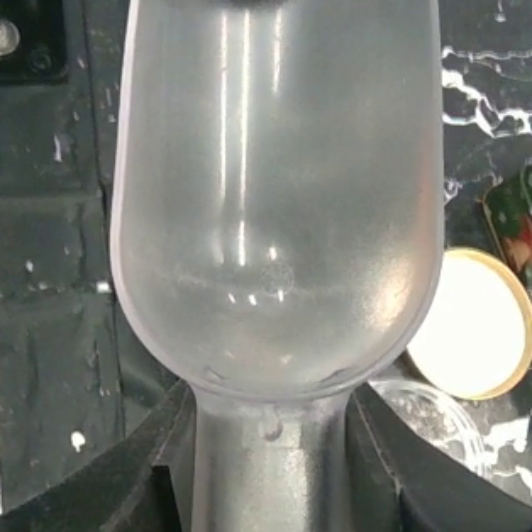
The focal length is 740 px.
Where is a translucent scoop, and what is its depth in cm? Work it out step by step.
Pixel: (278, 199)
Edges: (117, 288), (432, 288)
Span in the image = 432 - 117 = 315 px
Physical span ≈ 5.3 cm
Distance from the camera = focal length × physical span / span in the image = 740 × 5.3 / 315 = 12.5 cm
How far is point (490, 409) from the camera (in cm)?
42.1
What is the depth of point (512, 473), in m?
0.417
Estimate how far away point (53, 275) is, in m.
0.374
